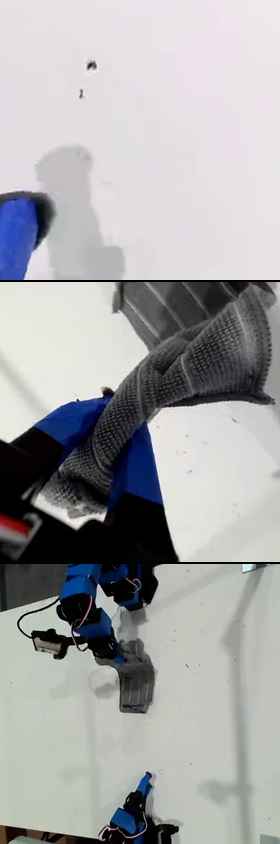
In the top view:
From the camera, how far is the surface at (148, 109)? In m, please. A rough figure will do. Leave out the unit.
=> 0.15
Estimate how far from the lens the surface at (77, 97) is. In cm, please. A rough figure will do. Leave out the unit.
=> 17
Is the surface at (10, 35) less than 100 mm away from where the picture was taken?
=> no
